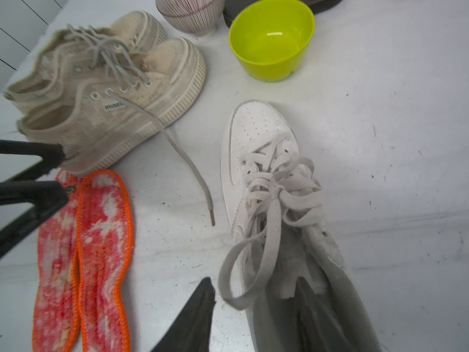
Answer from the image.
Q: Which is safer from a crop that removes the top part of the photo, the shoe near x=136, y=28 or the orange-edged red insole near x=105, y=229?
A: The orange-edged red insole
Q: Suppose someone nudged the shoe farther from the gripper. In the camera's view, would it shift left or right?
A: Left
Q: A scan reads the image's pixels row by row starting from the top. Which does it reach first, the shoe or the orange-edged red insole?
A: The shoe
